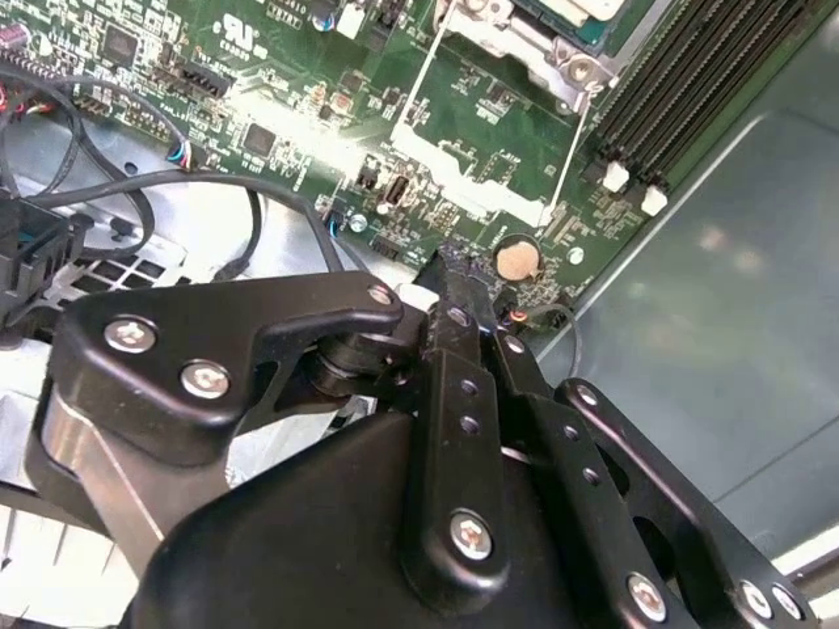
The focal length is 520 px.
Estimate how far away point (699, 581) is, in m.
0.085
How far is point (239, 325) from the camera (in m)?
0.083
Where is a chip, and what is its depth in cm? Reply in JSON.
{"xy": [121, 46], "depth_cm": 19.3}
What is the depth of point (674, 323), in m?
0.193
